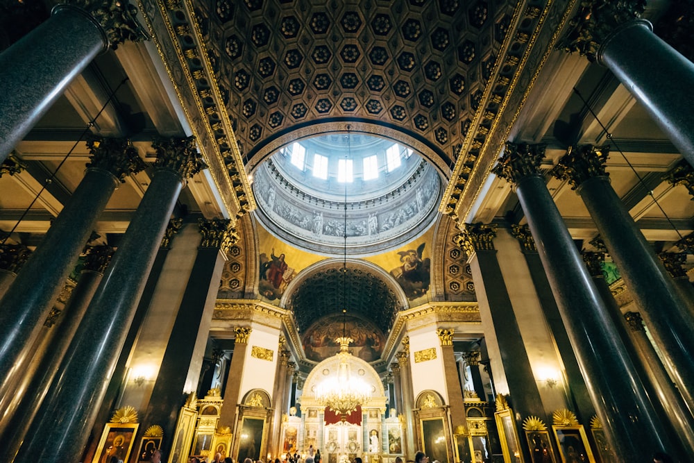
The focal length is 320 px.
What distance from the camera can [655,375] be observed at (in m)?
8.27

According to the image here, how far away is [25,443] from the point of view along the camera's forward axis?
350 cm

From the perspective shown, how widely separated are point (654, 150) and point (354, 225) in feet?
45.1

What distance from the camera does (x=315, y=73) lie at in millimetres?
8797

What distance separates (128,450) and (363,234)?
14.3 metres

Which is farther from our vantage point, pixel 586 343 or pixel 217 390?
pixel 217 390

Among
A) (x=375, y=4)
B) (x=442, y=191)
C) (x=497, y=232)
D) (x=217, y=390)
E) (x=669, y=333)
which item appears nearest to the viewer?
(x=669, y=333)

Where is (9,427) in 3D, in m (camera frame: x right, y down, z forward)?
(-6.48, 3.77, 6.21)

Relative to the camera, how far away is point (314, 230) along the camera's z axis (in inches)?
730

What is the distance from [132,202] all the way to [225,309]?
7.32 m

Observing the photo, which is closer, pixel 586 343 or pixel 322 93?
pixel 586 343

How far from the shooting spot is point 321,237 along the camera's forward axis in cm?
1845

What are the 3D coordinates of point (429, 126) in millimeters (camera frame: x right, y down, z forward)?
(2417, -3054, 9430)

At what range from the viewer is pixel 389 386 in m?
22.8

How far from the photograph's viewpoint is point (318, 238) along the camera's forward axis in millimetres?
18312

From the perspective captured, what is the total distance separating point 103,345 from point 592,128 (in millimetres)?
9105

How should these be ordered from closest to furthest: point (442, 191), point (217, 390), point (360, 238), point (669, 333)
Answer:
1. point (669, 333)
2. point (217, 390)
3. point (442, 191)
4. point (360, 238)

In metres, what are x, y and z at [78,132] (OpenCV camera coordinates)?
(-5.59, -2.05, 6.75)

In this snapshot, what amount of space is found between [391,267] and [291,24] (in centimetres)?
1232

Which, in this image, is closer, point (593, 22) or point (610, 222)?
point (593, 22)

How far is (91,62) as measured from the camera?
5648 millimetres

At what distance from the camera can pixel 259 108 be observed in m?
8.86

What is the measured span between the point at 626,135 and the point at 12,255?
16409mm
